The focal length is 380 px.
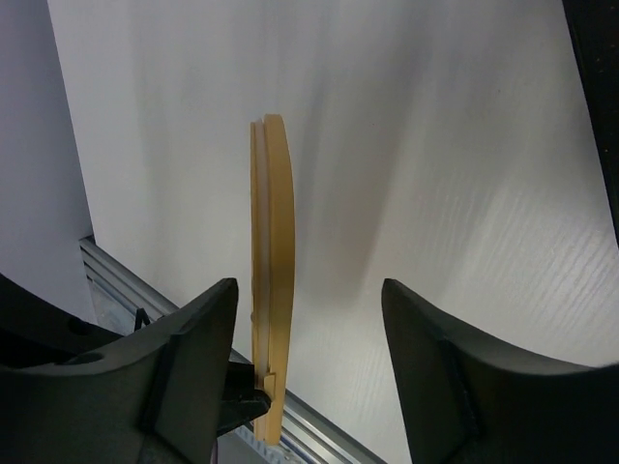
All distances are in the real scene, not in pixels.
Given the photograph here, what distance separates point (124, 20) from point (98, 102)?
112 mm

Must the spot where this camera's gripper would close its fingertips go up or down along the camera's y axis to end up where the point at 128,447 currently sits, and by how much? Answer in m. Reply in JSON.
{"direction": "down", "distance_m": 0.018}

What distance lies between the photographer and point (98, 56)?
14.85 inches

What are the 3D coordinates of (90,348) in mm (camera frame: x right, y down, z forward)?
(-83, 42, 139)

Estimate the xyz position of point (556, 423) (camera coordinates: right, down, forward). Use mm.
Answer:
(32, 25, 50)

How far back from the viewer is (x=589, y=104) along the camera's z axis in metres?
0.146

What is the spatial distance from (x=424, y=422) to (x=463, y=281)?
0.147m

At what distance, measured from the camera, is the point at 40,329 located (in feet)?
0.423

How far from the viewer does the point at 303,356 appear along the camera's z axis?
1.157 feet

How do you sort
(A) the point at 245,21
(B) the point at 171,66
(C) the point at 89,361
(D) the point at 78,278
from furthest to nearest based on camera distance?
(D) the point at 78,278, (B) the point at 171,66, (A) the point at 245,21, (C) the point at 89,361

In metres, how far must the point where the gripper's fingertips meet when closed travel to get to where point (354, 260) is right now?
0.128

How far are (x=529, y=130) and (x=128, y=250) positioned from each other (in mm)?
478

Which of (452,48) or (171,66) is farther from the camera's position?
(171,66)

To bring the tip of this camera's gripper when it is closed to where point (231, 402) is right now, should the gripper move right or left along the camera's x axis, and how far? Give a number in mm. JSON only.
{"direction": "left", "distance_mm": 32}

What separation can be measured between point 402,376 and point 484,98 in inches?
5.62

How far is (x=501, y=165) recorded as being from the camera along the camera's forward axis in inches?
7.59

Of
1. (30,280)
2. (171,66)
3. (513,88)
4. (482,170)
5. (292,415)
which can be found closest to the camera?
(513,88)

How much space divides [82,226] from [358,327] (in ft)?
1.637

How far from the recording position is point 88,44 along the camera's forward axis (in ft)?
1.247

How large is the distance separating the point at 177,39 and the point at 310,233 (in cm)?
18.9

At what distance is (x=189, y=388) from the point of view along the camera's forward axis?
9.3cm

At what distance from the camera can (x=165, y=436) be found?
0.079 m

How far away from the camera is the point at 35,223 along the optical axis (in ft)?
1.740

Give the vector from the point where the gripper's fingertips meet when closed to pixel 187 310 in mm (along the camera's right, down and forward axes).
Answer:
(-34, 2, -42)

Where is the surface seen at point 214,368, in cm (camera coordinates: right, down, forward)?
(-3.0, 4.0, 11.5)

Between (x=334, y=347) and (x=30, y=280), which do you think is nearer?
(x=334, y=347)
